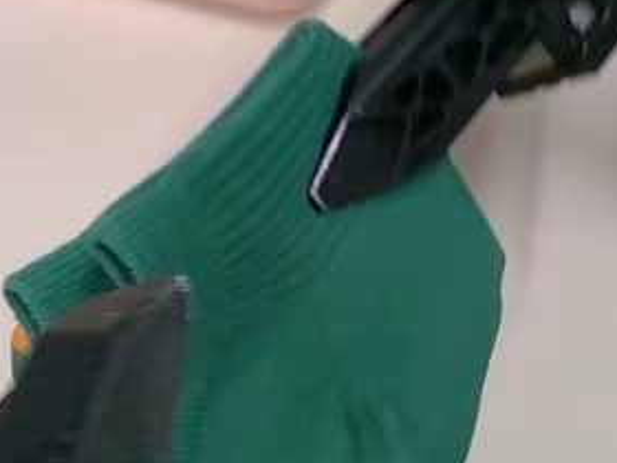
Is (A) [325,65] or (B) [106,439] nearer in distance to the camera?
(B) [106,439]

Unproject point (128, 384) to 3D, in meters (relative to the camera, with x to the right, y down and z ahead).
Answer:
(-0.015, 0.013, 0.075)

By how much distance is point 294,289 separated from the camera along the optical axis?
17.3 centimetres

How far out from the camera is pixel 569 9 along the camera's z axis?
20.5 cm

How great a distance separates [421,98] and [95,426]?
0.137m

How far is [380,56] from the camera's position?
0.189m

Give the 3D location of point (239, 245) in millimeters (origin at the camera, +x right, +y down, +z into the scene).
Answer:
(-13, 3, 163)

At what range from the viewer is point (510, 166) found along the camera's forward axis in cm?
36.2

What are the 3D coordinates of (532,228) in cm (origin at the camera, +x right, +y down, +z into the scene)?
(8.6, -0.1, 33.1)

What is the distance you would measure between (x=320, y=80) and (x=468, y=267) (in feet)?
0.188

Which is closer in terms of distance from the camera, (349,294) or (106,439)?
(106,439)

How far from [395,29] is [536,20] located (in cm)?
3.6

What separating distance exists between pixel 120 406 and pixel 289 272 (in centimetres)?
10.1

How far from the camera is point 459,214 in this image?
0.199 metres

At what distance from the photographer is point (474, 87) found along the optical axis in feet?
0.645

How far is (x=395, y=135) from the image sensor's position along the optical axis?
0.186 meters

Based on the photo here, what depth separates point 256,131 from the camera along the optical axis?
0.539 feet

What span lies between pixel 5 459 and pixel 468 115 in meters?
0.152

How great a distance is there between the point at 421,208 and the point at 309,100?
0.038m

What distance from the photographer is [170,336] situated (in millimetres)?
91
